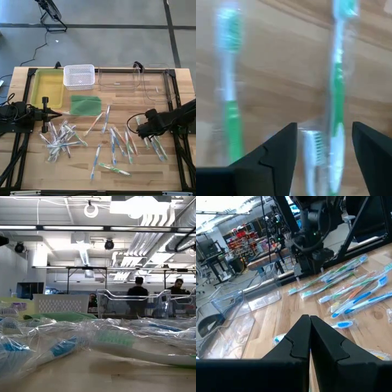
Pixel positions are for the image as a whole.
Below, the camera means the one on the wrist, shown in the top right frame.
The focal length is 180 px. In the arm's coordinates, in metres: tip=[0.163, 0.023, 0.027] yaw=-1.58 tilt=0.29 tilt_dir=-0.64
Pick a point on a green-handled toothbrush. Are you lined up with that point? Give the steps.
Green-handled toothbrush: pixel (336, 82)
Where the gripper would land: (313, 112)
Gap right in the image ≈ 0.021 m
Gap up in the image ≈ 0.027 m
Image right, in the arm's axes = (cos(yaw), sin(yaw)) = (cos(-1.58), sin(-1.58)) = (-0.009, -1.000)
Image up, in the arm's axes = (-sin(yaw), cos(yaw)) = (1.000, -0.009)
Move = gap right × image right + gap up × image up = 0.021 × (-0.009, -1.000) + 0.027 × (1.000, -0.009) = (0.027, -0.021) m
Target = tip + move = (0.163, 0.023) + (0.027, -0.021) = (0.190, 0.002) m
Length of the move = √(0.027² + (-0.021)²) = 0.034 m
Lined up (within 0.02 m)? 0.034 ≥ 0.02, so no
